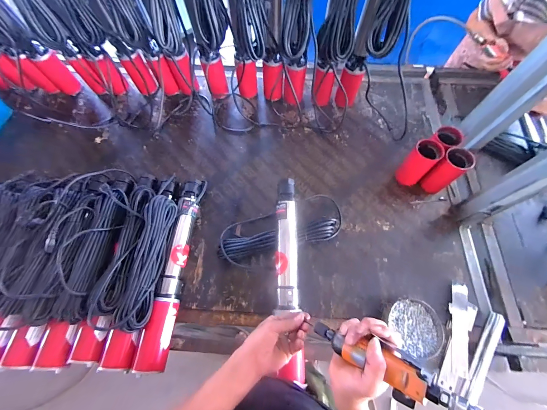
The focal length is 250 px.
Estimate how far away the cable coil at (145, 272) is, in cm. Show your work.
Edge pixels: (162, 195), (123, 331)
Actual span ≈ 37.2 cm
Span in the image = √((162 - 123)² + (331 - 195)²) = 141 px
Distance = focal length × actual span / span in the image = 250 × 37.2 / 141 = 66.0 cm
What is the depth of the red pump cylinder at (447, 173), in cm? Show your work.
Edge pixels: (421, 189), (472, 152)
Actual span ≈ 19.8 cm
Span in the image = √((472 - 421)² + (189 - 152)²) = 63 px
Distance = focal length × actual span / span in the image = 250 × 19.8 / 63 = 78.6 cm
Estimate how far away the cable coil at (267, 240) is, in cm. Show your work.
Edge pixels: (218, 254), (340, 210)
Actual span ≈ 39.5 cm
Span in the image = √((340 - 218)² + (254 - 210)²) = 130 px
Distance = focal length × actual span / span in the image = 250 × 39.5 / 130 = 76.0 cm
